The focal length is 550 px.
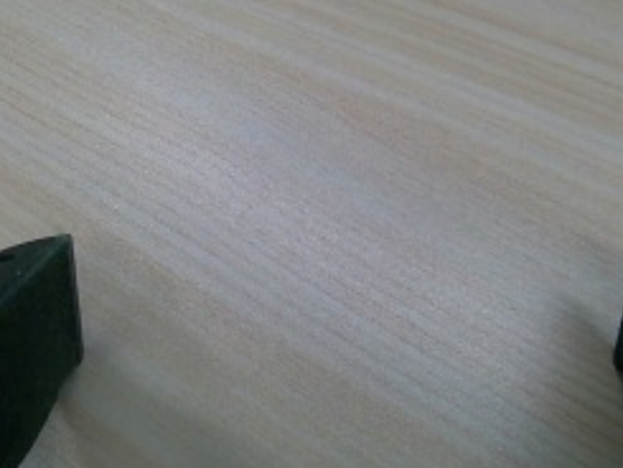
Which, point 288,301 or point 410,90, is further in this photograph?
point 410,90

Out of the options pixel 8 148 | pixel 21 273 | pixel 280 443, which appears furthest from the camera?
pixel 8 148

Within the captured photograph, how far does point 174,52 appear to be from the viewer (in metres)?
0.13

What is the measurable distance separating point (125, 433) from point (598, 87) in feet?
0.40

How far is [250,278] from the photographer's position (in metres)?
0.11

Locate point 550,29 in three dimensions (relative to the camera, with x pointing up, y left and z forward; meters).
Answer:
(0.050, -0.058, 0.133)

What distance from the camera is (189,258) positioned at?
108 mm

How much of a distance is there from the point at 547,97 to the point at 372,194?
0.05m

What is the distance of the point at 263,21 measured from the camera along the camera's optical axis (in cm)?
13.3

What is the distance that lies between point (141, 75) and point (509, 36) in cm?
8.8

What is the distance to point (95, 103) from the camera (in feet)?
0.40

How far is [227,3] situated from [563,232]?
9.4 cm

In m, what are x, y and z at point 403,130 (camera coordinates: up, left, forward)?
(0.023, -0.020, 0.121)

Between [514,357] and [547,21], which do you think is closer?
[514,357]

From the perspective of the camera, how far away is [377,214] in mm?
113

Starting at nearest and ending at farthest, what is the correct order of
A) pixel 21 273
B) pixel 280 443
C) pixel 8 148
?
pixel 21 273
pixel 280 443
pixel 8 148

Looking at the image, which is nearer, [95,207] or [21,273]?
[21,273]

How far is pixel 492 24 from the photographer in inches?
5.26

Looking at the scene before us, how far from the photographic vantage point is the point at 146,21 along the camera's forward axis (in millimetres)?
132

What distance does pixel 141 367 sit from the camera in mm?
100

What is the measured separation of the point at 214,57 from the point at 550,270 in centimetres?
8.7

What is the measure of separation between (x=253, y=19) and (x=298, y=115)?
0.03 m

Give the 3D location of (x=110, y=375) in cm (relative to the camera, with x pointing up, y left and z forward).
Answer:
(-2.5, 3.6, 9.9)
